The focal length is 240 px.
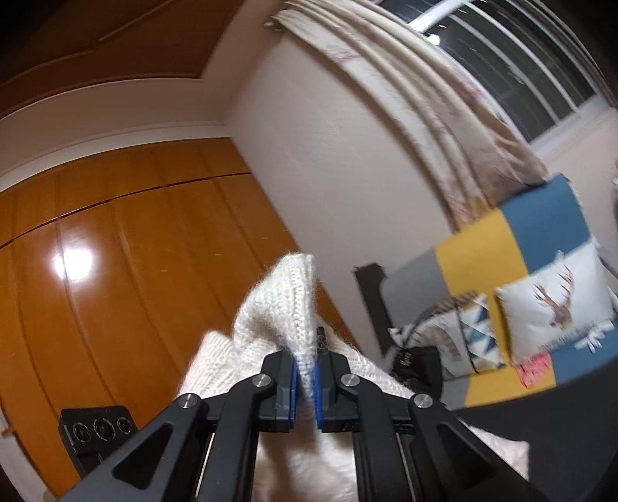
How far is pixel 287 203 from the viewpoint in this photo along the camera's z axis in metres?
1.755

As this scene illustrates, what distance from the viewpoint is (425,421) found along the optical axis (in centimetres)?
5.6

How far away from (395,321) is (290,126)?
1.453 meters

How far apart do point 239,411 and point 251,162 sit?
2.068 m

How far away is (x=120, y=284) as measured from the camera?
100.2 cm

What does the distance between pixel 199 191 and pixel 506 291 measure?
73.76 inches

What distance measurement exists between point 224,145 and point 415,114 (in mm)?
1652

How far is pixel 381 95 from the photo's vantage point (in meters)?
0.898

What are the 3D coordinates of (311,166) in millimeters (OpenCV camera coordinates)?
(46, -700, 1499)

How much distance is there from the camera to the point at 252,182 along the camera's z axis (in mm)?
1836

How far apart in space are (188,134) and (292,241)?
4.521 feet

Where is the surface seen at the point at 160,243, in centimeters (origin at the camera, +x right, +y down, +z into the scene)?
(-85.9, -16.1, 122.3)

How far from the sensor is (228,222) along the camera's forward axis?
5.083 feet

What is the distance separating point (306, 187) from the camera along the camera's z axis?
1.592 metres

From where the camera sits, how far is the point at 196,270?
4.239 ft

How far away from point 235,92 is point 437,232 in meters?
2.025

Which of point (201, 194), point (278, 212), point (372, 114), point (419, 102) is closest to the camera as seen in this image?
point (419, 102)

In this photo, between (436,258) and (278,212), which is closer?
(436,258)

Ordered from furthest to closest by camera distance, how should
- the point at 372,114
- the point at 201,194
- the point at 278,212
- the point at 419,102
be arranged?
the point at 278,212 > the point at 201,194 > the point at 372,114 > the point at 419,102

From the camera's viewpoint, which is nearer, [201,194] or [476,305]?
[476,305]

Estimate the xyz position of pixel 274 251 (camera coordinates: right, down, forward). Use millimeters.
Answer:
(-216, -130, 1664)

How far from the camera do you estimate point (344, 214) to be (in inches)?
58.17

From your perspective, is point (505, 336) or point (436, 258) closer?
point (505, 336)
